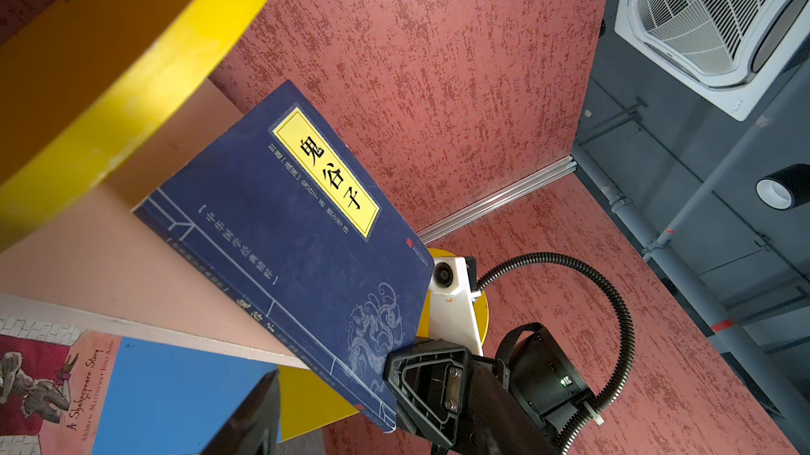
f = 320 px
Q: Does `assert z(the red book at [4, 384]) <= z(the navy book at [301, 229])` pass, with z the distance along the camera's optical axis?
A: no
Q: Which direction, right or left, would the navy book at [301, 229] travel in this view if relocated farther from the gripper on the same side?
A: left
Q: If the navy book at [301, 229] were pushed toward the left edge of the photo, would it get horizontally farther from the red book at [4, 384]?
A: no
